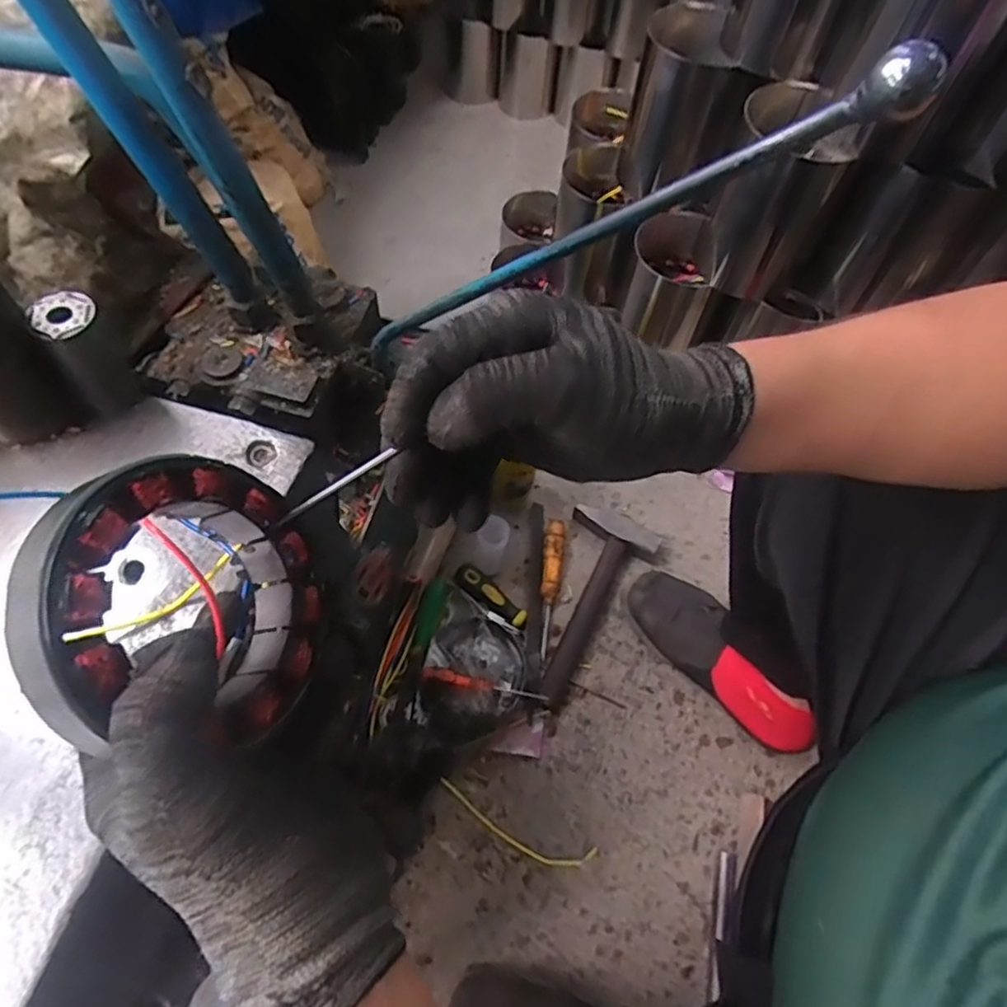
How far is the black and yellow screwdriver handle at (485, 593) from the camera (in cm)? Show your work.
Edges: (457, 570), (526, 622)
Physical size across the line of sight ≈ 11.1 cm
Size in pixels = √((526 − 457)² + (622 − 570)²) = 86 px
Focal length ≈ 660 px
Depth = focal length × physical size ÷ size in pixels = 660 × 11.1 ÷ 86 = 85.2 cm
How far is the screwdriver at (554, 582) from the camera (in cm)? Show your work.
Edges: (556, 519), (545, 661)
Physical size across the line of sight ≈ 18.6 cm
Size in pixels = √((556 − 545)² + (661 − 519)²) = 142 px
Depth = focal length × physical size ÷ size in pixels = 660 × 18.6 ÷ 142 = 86.5 cm
